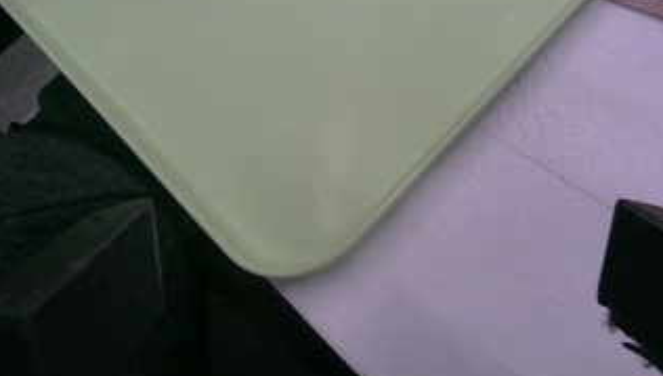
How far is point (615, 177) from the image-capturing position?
176mm

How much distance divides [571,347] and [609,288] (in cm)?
7.3

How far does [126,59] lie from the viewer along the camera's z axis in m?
0.270

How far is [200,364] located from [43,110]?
0.955 feet

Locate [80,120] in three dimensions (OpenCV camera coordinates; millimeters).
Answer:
(-189, -51, 346)

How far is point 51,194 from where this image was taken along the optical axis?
22.5 centimetres

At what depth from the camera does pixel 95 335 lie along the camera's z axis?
6.8cm

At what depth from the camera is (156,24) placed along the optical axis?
11.01 inches

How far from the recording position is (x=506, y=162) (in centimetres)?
18.9

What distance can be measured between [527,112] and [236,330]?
0.525ft

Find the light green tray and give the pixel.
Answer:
(292, 64)

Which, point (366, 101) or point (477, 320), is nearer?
point (477, 320)

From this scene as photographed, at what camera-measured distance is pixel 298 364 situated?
7.40 inches

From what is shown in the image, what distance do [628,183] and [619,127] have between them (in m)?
0.026

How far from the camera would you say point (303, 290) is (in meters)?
0.184

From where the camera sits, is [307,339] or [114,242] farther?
[307,339]

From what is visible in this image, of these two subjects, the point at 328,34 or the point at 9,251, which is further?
the point at 328,34

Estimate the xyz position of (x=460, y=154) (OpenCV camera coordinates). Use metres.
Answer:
(0.056, -0.014, 0.195)
